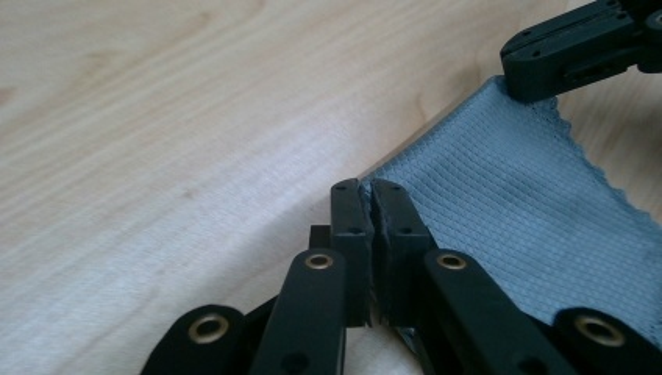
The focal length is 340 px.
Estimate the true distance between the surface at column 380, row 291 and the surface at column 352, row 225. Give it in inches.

around 0.7 inches

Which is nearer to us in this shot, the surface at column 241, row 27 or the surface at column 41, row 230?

the surface at column 41, row 230

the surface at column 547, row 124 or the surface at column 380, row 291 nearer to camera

the surface at column 380, row 291

